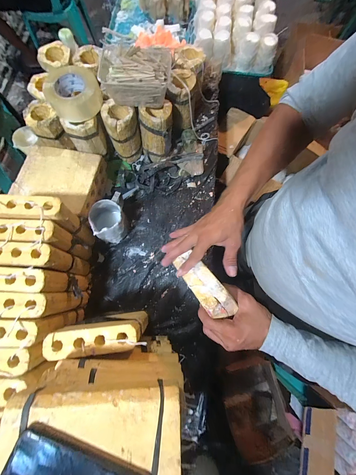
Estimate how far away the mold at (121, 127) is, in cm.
60.6
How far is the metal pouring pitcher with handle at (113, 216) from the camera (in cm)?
56.5
